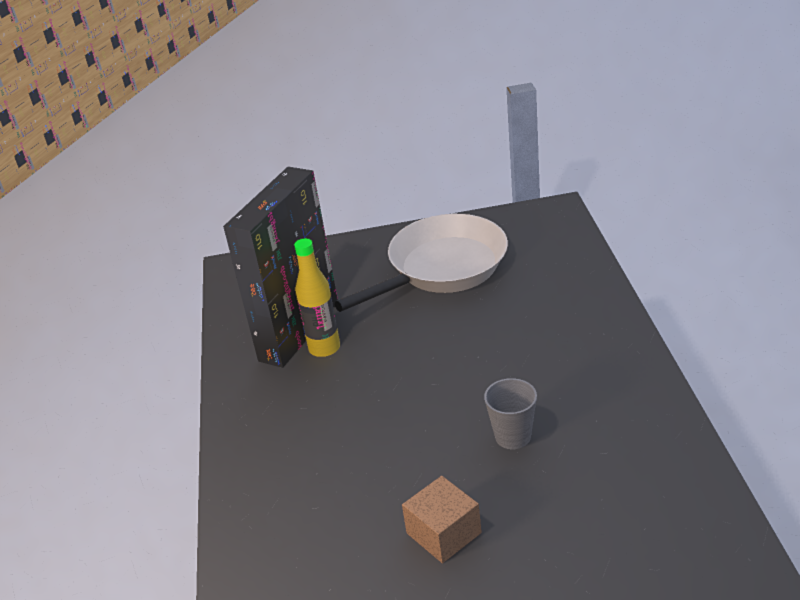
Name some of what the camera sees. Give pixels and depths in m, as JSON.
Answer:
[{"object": "cup", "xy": [510, 401], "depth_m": 1.633}, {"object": "pan", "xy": [439, 256], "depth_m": 2.063}]

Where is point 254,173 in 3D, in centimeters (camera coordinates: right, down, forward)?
(-55.9, -48.6, 387.2)

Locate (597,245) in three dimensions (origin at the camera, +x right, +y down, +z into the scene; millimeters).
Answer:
(399, -110, 2038)

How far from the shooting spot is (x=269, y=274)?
1739 mm

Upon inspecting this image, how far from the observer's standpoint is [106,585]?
2.36 m

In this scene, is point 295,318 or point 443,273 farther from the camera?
point 443,273

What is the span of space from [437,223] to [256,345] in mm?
501

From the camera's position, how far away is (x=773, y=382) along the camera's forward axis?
2644mm

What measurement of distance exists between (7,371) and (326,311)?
165.1 cm

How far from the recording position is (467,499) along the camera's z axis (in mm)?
1455

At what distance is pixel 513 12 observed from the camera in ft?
15.96

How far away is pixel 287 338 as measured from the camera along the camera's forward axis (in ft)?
6.02

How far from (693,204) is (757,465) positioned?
46.54 inches

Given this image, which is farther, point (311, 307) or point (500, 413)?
point (311, 307)

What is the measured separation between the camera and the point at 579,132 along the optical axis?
151.19 inches

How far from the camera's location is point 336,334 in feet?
6.07

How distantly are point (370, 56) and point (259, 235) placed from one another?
3.12 m

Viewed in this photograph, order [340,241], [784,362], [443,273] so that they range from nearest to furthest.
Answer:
[443,273]
[340,241]
[784,362]
